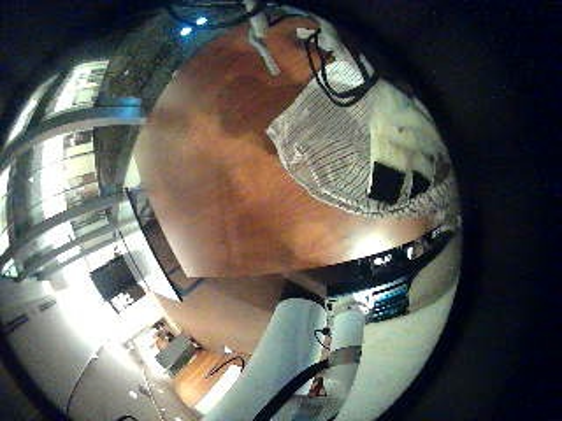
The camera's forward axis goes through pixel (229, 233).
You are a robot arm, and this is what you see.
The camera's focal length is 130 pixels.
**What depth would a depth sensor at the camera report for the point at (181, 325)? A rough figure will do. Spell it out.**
Four hundred thirty-seven centimetres.

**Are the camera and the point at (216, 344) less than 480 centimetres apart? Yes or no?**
Yes.

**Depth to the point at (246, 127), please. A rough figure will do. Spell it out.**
Nineteen centimetres.

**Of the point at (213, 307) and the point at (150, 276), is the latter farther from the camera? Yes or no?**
No.

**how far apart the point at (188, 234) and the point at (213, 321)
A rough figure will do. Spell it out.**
Two hundred seventy-four centimetres.

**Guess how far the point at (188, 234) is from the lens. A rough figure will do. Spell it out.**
Forty centimetres.

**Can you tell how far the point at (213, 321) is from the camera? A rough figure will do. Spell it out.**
Two hundred forty-one centimetres.

